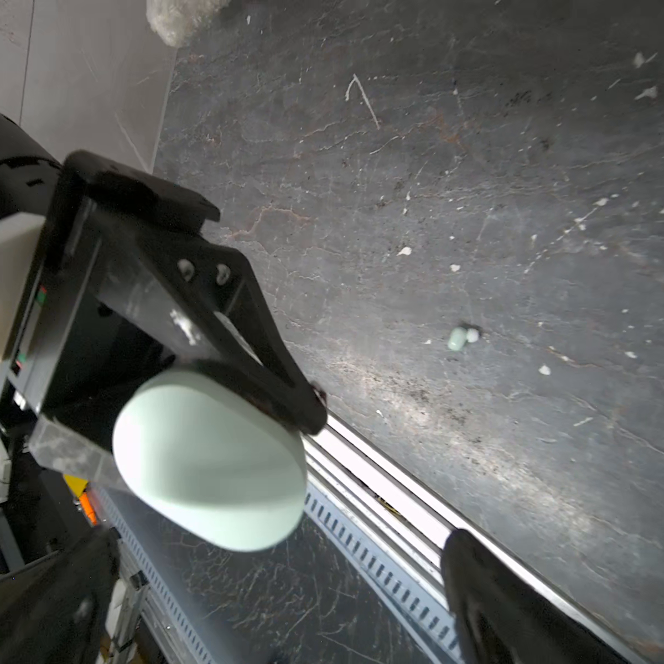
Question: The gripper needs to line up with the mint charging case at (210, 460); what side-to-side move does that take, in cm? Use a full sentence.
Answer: The horizontal offset in the image from the tool tip to the mint charging case at (210, 460) is 1.9 cm to the left.

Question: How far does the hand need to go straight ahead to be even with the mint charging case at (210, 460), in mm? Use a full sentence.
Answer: In the pointing direction, the distance still to close between the jaws and the mint charging case at (210, 460) is 16 mm.

